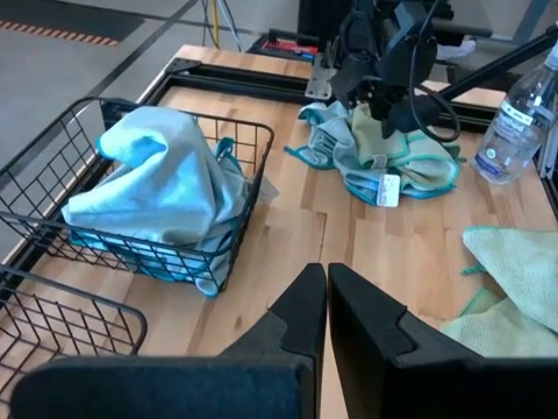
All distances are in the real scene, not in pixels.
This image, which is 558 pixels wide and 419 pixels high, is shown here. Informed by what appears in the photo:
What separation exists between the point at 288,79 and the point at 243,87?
3.98 inches

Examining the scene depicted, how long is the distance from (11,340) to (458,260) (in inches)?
22.38

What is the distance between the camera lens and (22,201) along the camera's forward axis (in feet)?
5.587

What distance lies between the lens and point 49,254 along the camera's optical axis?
50.2cm

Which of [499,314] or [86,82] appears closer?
[499,314]

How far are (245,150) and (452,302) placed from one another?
1.328 feet

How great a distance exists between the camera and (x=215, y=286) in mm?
461

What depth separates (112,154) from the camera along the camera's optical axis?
0.399 meters

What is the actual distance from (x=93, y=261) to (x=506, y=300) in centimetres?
53.5

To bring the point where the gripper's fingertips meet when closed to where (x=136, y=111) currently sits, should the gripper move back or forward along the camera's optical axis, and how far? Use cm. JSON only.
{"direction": "forward", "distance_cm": 28.7}

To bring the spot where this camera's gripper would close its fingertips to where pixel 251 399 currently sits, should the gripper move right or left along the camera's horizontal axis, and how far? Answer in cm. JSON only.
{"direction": "left", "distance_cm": 1.7}

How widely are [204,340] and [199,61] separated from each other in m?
0.629

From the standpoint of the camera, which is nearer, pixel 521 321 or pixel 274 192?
pixel 521 321

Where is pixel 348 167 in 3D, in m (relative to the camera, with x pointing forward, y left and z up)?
(0.610, -0.113, 0.069)

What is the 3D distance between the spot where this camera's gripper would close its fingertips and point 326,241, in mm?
433

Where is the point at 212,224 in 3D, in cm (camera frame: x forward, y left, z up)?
(42.8, 7.5, -1.6)

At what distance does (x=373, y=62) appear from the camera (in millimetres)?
504

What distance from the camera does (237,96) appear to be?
78.2 cm

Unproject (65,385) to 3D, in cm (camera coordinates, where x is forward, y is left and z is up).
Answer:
(3.6, 2.0, -1.7)

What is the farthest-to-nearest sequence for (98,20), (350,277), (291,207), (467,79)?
1. (98,20)
2. (467,79)
3. (291,207)
4. (350,277)

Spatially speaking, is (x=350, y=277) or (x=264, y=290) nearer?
(x=350, y=277)

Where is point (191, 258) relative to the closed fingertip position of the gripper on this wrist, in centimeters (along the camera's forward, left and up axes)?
(28.8, 10.6, -3.2)

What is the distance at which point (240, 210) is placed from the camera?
44.7cm

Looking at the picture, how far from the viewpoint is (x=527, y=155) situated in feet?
1.942

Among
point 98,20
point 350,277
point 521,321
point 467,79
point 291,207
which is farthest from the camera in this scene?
point 98,20

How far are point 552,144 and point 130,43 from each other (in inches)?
114.06

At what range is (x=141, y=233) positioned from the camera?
0.410 m
